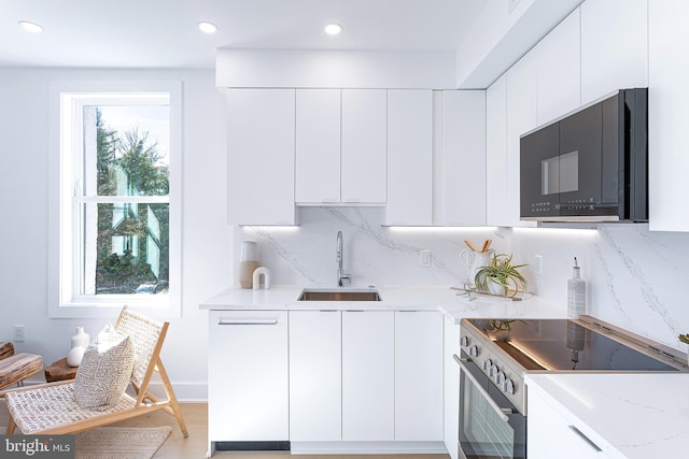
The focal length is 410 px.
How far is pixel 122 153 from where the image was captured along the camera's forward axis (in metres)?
3.23

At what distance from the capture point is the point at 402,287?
2.98m

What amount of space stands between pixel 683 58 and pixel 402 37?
168cm

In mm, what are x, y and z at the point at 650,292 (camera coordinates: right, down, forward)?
(1207, 250, 1612)

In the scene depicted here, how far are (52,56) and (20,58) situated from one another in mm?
261

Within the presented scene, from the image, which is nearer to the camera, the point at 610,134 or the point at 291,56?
the point at 610,134

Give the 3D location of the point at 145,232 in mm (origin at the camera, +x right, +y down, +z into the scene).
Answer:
(-1565, 25, 3223)

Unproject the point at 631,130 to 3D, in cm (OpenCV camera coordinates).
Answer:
(84, -29, 120)

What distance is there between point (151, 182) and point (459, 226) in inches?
93.2

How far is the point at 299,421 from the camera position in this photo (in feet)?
7.67

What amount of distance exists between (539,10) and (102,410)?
2917 millimetres

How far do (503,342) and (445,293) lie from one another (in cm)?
112

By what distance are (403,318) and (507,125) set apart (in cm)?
127

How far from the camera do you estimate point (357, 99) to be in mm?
2699

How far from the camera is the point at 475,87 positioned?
2.70 metres

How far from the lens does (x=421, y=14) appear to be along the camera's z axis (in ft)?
7.37

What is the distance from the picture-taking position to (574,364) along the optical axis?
135 cm

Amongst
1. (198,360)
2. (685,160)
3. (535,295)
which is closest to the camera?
(685,160)

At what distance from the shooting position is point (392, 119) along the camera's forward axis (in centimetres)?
271

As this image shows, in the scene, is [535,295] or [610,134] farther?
[535,295]

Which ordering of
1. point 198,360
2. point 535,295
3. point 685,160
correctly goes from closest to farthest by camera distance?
point 685,160, point 535,295, point 198,360

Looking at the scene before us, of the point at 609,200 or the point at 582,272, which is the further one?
the point at 582,272

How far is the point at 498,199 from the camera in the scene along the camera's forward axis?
2.51 metres
